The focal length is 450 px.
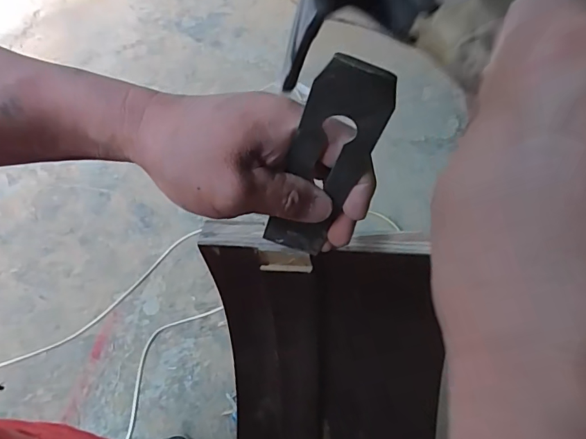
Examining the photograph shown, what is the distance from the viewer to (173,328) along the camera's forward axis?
1540 millimetres

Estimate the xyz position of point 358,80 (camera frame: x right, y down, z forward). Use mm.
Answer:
(31, -66, 214)

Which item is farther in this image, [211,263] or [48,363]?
[48,363]

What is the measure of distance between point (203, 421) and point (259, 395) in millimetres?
1011

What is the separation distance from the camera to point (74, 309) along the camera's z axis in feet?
5.099

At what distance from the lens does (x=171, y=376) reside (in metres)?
1.445

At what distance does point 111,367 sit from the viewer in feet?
4.766

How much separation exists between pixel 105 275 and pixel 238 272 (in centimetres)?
144.5

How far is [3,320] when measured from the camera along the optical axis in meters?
1.508

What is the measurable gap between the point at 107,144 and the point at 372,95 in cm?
15.1

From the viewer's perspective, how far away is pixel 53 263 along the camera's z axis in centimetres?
166.1

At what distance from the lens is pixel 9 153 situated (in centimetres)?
27.1

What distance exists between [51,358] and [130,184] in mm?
777

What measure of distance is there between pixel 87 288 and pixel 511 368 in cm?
173.2

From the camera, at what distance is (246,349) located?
0.464 metres

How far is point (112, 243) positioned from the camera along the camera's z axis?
1726 mm

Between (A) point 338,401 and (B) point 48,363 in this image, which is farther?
(B) point 48,363

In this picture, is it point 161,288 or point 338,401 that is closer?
point 338,401

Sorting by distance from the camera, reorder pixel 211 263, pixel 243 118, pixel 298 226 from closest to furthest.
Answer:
pixel 243 118, pixel 298 226, pixel 211 263

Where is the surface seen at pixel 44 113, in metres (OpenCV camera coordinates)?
(-0.141, -0.060, 0.253)

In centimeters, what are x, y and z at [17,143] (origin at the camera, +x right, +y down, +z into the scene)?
(-16.3, -4.5, 26.4)

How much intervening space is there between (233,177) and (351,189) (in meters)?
0.074

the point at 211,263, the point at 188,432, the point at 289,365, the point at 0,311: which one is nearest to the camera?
the point at 211,263
